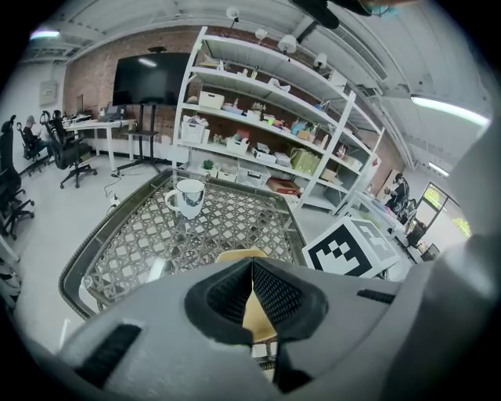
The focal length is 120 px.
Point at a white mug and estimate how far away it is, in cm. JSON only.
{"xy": [186, 204], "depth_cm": 27.5}
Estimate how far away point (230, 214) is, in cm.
40.4
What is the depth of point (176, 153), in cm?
126.4
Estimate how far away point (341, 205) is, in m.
2.017
